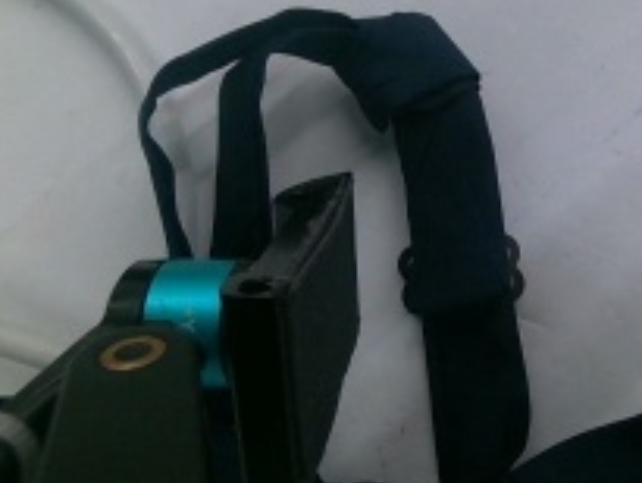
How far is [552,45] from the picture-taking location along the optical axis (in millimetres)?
130

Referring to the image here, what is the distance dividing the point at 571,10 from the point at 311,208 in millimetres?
78

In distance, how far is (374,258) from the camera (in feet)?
0.427

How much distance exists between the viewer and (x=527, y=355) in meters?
0.122

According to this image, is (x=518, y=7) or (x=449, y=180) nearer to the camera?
(x=449, y=180)

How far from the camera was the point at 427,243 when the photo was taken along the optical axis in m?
0.103

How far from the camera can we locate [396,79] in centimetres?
10.1

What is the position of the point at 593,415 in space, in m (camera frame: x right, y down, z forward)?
(0.049, 0.032, 0.118)

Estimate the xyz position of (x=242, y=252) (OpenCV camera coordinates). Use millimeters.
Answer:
(-11, 1, 106)

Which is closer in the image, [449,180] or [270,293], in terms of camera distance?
[270,293]

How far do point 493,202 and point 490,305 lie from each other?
17 millimetres

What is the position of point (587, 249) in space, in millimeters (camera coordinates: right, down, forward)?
(50, 2, 123)

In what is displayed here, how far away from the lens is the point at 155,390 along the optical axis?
66 mm

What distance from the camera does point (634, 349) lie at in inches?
4.65

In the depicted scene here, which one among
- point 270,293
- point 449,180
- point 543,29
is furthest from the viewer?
point 543,29

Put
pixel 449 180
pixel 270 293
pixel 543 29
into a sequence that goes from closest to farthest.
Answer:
pixel 270 293 → pixel 449 180 → pixel 543 29

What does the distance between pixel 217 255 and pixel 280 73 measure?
49 mm

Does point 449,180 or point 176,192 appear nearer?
point 449,180

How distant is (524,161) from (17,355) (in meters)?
0.101

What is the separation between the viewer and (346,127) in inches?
5.34

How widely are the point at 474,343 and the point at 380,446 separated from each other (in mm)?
25

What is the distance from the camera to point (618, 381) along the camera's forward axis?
118mm
